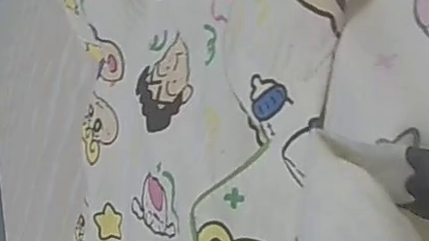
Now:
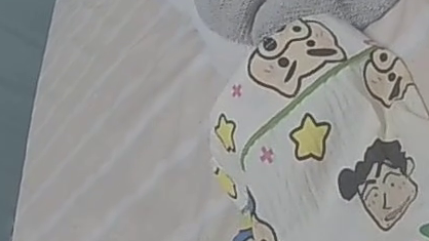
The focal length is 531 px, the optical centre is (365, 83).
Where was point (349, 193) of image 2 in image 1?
out of view
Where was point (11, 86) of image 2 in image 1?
out of view
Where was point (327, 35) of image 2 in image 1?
out of view
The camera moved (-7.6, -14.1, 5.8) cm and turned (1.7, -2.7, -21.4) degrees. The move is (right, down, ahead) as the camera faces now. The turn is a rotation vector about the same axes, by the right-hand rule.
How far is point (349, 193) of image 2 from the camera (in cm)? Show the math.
Same point in image 1: out of view, so can't triangulate
Depth by eye ≈ 26.2 cm
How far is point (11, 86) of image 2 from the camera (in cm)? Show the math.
Same point in image 1: out of view, so can't triangulate
Depth by eye ≈ 156.4 cm
